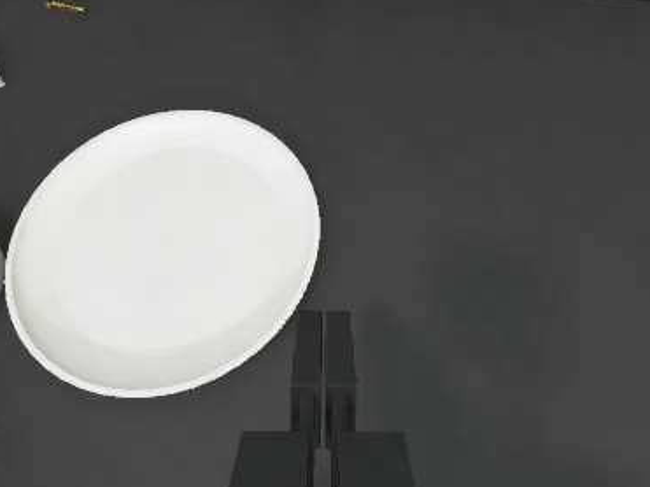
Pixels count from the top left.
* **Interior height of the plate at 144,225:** 0.010 m
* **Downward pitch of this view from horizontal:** 66 deg
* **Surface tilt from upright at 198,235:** 90 deg
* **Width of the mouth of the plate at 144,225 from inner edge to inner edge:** 0.159 m
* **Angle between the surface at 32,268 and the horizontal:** 23 deg
